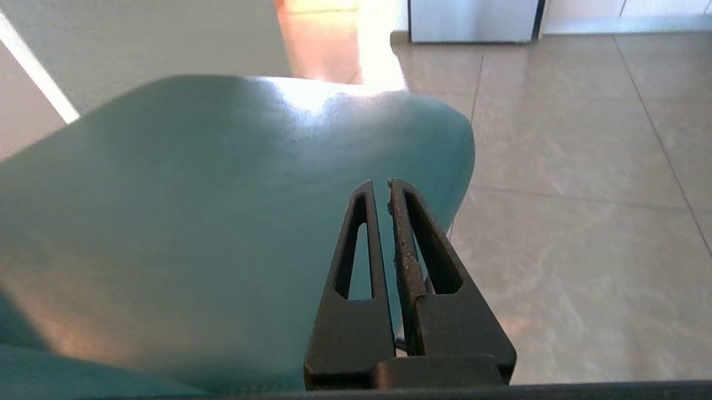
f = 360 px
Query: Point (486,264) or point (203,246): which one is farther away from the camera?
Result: point (486,264)
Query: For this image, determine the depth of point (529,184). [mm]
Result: 1111
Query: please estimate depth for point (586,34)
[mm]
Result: 1804
